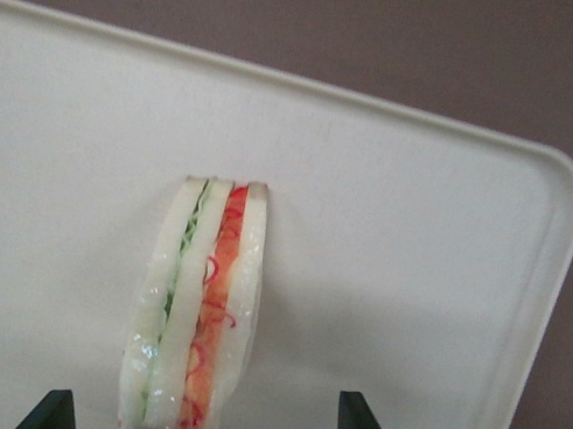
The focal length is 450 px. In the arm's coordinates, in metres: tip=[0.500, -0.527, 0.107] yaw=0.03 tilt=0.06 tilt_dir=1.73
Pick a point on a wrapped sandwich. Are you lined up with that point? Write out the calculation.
Wrapped sandwich: at (200, 316)
Where the gripper would land: (214, 373)
Offset right in the image ≈ -0.006 m
Offset up in the image ≈ 0.022 m
Image right, in the arm's axes = (cos(yaw), sin(yaw)) = (cos(0.03), sin(0.03)) = (1.000, 0.030)
Image up, in the arm's axes = (-sin(yaw), cos(yaw)) = (-0.030, 1.000)
Move = offset right × image right + offset up × image up = -0.006 × (1.000, 0.030) + 0.022 × (-0.030, 1.000) = (-0.007, 0.022) m
Goal = tip + move = (0.500, -0.527) + (-0.007, 0.022) = (0.493, -0.505) m
Length of the move = √((-0.007)² + 0.022²) = 0.023 m
Lined up (within 0.02 m)? 0.023 ≥ 0.02, so no
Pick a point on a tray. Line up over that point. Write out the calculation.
Tray: at (426, 236)
Where the gripper would land: (214, 373)
Offset right in the image ≈ 0.116 m
Offset up in the image ≈ 0.051 m
Image right, in the arm's axes = (cos(yaw), sin(yaw)) = (cos(0.03), sin(0.03)) = (1.000, 0.030)
Image up, in the arm's axes = (-sin(yaw), cos(yaw)) = (-0.030, 1.000)
Move = offset right × image right + offset up × image up = 0.116 × (1.000, 0.030) + 0.051 × (-0.030, 1.000) = (0.114, 0.054) m
Goal = tip + move = (0.500, -0.527) + (0.114, 0.054) = (0.614, -0.473) m
Length of the move = √(0.114² + 0.054²) = 0.126 m
Lined up already (within 0.02 m)? 0.126 ≥ 0.02, so no
